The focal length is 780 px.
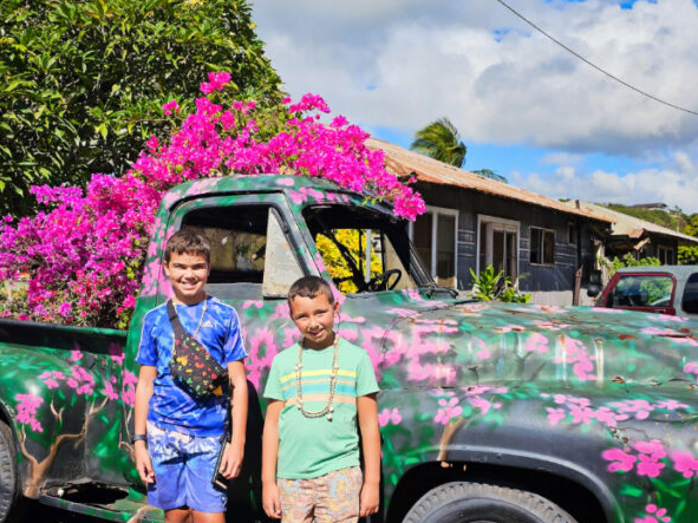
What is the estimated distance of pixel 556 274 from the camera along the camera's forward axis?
2466 centimetres

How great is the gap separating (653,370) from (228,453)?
1.83 metres

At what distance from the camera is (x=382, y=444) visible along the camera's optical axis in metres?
3.34

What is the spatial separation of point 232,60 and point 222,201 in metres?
5.46

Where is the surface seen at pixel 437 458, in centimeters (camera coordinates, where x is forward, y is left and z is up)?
(321, -35, -80)

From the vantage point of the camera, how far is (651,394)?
3.25 m

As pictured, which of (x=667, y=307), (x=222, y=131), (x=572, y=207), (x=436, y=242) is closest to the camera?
(x=222, y=131)

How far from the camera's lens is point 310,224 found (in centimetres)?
393

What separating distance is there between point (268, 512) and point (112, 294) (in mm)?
3393

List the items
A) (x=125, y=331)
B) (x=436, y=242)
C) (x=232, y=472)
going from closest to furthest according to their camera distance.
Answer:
1. (x=232, y=472)
2. (x=125, y=331)
3. (x=436, y=242)

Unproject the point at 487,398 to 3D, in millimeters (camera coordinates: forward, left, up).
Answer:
(3267, -558, -563)

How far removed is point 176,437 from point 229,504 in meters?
0.75

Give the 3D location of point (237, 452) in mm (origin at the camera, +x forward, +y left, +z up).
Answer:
(3062, 443, -764)

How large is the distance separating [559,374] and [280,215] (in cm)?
148

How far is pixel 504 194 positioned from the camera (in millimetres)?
18471

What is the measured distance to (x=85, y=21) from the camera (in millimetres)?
8224

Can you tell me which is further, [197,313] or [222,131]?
[222,131]

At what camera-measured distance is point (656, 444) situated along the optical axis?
2.98 metres

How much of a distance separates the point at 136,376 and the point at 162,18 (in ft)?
20.0

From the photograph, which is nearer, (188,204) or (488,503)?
(488,503)

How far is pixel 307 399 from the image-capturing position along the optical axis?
302cm

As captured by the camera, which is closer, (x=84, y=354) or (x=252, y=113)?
(x=84, y=354)

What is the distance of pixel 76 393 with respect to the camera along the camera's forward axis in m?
4.16
